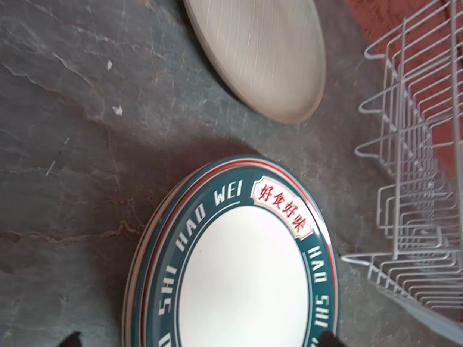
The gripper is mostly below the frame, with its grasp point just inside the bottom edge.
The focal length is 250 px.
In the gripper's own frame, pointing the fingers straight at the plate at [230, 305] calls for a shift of 2.3 cm to the right and 6.1 cm down.
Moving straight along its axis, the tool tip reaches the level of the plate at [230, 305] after 7.3 cm.
